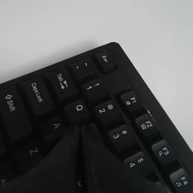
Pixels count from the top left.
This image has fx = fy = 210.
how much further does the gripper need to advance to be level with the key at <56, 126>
0.7 in.
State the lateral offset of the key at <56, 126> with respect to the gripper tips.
Left by 0.6 in.
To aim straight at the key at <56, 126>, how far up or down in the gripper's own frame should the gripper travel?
Up by 0.3 in.
